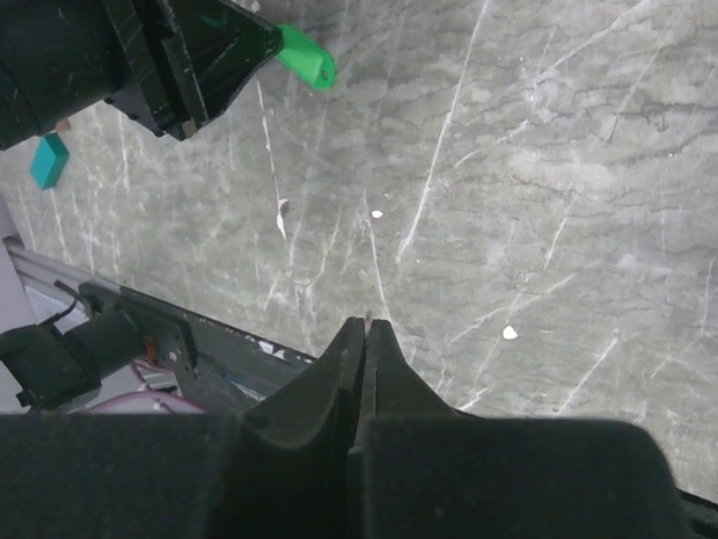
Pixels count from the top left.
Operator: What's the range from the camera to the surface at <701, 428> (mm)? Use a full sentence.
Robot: Looking through the camera, the surface at <701, 428> is about 244 millimetres away.
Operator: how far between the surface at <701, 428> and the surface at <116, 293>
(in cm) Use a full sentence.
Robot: The distance from the surface at <701, 428> to the surface at <116, 293> is 55.7 centimetres.
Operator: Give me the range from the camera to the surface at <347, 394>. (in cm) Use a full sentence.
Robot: The surface at <347, 394> appears at a camera distance of 8.8 centimetres.
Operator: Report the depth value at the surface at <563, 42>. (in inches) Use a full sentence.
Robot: The surface at <563, 42> has a depth from the camera of 8.3 inches.
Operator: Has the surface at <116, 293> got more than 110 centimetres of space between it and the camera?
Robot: No.
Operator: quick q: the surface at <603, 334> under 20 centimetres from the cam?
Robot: No.
